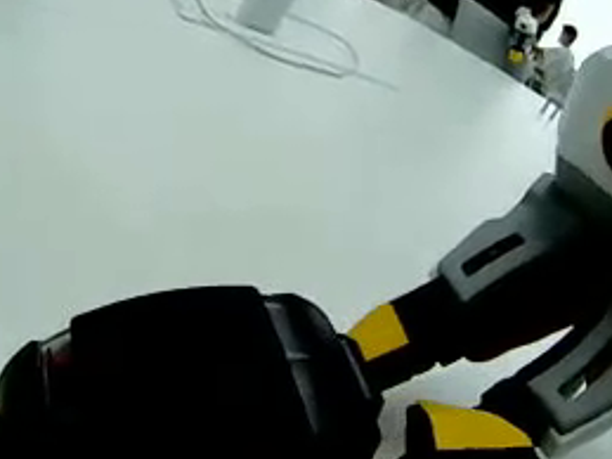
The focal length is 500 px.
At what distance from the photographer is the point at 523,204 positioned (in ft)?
0.602

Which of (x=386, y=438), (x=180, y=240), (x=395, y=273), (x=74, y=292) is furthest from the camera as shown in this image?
(x=395, y=273)

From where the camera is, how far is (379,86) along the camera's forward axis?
1.922 feet

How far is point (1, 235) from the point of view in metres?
0.173

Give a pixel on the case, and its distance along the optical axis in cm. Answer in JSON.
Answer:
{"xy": [180, 419], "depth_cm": 7.3}

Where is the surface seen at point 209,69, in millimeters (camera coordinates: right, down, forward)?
(-76, -127, 379)

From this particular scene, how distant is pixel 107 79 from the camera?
295 mm

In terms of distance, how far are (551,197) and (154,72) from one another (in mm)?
275

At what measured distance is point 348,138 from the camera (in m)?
0.413

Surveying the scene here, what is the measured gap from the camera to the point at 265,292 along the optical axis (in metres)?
0.233

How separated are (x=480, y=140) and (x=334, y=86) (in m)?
0.261

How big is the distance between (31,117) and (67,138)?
0.025 metres

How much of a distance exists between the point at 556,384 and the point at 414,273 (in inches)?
6.77

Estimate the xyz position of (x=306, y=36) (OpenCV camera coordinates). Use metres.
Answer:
(0.005, -0.239, 0.592)

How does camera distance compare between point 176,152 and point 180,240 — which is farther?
point 176,152

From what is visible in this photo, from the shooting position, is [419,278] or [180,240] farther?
[419,278]

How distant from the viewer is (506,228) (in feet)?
0.594

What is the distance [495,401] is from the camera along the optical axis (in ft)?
0.479
